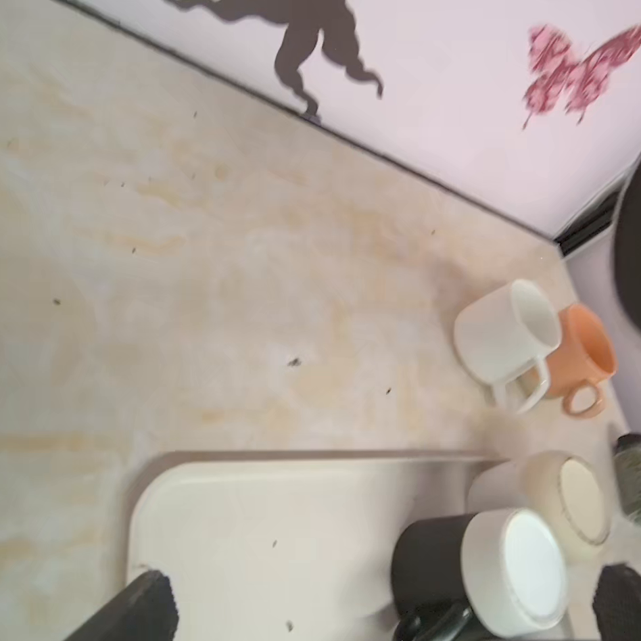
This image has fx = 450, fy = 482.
Which object has the smaller footprint in reality, the black mug at [477, 572] or the handle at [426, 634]?
Options: the black mug | the handle
the handle
Given the white mug at [508, 327], is the black mug at [477, 572] down or up from it in the picture?
Options: down | up
down
Does moving the black mug at [477, 572] to where the white mug at [508, 327] is mean moving it farther from the camera or closer to the camera?
Options: closer | farther
farther
For reaching the white mug at [508, 327], does the handle go up or down in the picture?
Options: up | down
up
If the camera stays put, does the handle need to go right or left to end up horizontally centred?
Options: left | right
left
The handle stays put while the white mug at [508, 327] is moved to it. Is that move closer to the camera or farther from the camera?
Options: farther | closer
closer
